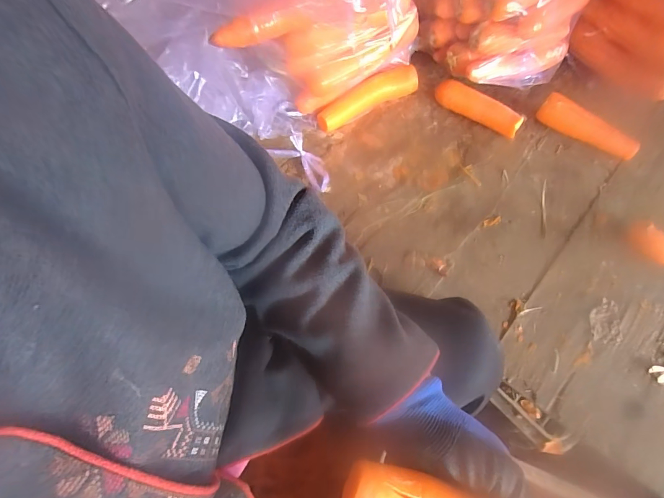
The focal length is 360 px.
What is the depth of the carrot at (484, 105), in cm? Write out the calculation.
Opposite edges: (436, 86), (519, 128)
True size ≈ 16.2 cm
Size in pixels = sqrt((519 - 436)^2 + (128 - 86)^2) = 93 px
Distance from the camera = focal length * true size / size in pixels = 360 * 16.2 / 93 = 62.7 cm
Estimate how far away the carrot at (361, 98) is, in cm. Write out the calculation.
Opposite edges: (317, 121), (417, 72)
True size ≈ 19.7 cm
Size in pixels = sqrt((417 - 317)^2 + (121 - 72)^2) = 111 px
Distance from the camera = focal length * true size / size in pixels = 360 * 19.7 / 111 = 63.9 cm
